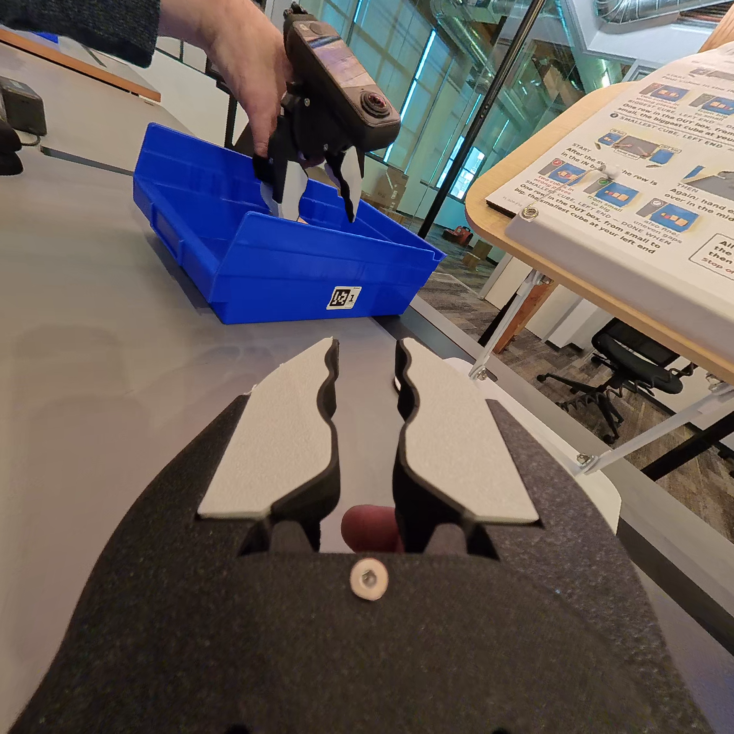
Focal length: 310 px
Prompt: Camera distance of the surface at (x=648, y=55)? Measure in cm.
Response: 264.2 cm

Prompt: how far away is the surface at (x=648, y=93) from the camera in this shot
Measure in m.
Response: 0.282 m

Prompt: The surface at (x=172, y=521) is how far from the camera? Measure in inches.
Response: 2.4 in

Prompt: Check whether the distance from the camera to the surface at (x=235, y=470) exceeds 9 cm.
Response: no

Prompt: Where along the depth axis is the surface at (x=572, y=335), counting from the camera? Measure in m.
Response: 3.357 m

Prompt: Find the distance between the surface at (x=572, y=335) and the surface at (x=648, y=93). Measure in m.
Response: 3.662 m

